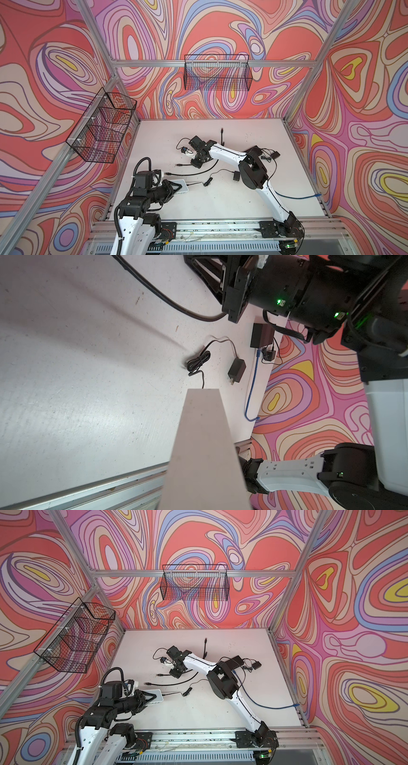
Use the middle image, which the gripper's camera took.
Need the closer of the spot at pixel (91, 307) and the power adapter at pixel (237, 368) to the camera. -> the spot at pixel (91, 307)
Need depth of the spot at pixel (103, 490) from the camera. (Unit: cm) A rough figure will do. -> 21 cm
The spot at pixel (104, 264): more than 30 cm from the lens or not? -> no
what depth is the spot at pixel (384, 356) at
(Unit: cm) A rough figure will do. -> 15 cm
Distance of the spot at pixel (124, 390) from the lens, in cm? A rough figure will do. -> 20 cm
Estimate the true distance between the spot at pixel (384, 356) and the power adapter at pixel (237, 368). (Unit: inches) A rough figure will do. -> 11 in
